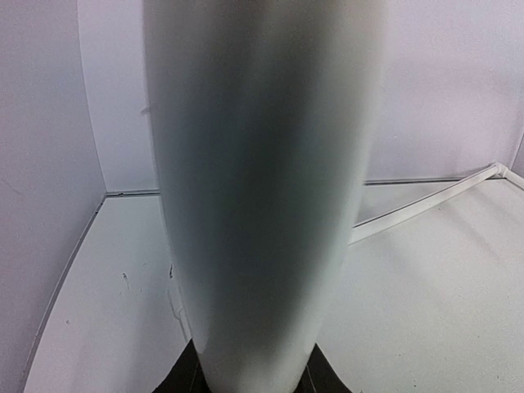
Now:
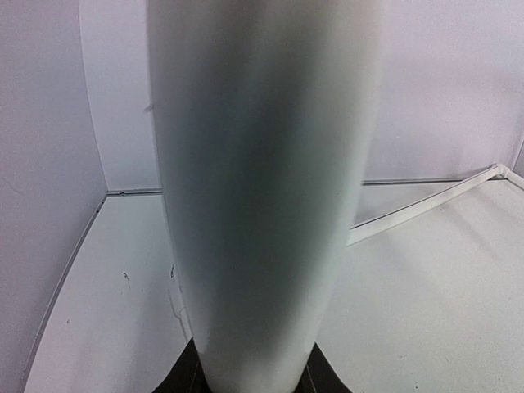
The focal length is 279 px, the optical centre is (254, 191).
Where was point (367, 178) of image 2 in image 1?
[367, 178]
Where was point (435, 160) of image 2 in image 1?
[433, 159]
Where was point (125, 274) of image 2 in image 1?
[124, 275]
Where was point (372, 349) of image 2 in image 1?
[371, 348]
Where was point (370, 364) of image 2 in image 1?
[369, 363]
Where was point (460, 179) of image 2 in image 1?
[458, 179]
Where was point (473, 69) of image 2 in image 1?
[471, 68]
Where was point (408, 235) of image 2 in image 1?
[407, 234]
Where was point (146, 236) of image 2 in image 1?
[145, 236]
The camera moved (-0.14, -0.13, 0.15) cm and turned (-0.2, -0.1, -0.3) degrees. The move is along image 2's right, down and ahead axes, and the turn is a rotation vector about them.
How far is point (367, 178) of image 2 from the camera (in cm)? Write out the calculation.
Same point in image 1: (367, 178)
Lens distortion: too large to triangulate
Estimated depth: about 58.3 cm
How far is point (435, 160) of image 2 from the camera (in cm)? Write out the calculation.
Same point in image 1: (433, 159)
Lens distortion: too large to triangulate
Estimated depth: about 58.3 cm
